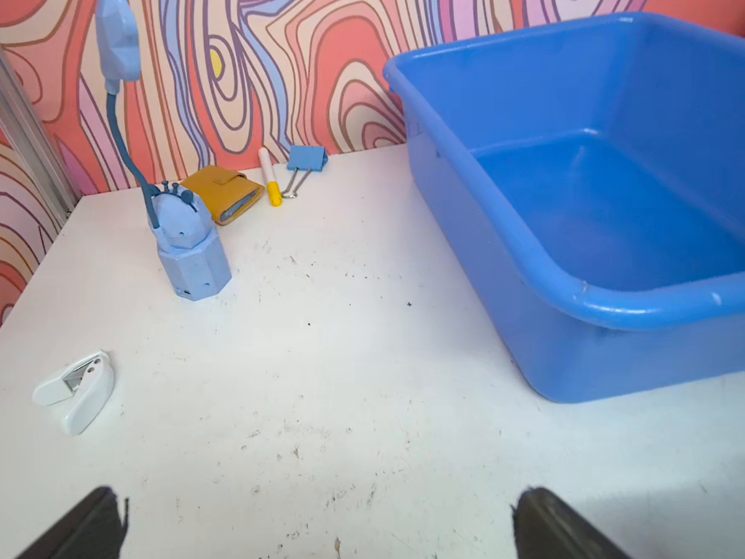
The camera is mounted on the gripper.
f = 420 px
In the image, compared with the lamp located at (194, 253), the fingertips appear lower.
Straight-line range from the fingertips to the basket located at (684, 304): 0.189 m.
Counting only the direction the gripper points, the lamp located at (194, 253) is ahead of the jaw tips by 0.289 m.
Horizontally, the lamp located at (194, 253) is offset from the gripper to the left.
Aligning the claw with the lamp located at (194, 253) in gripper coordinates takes 0.113 m to the left and 0.068 m down.
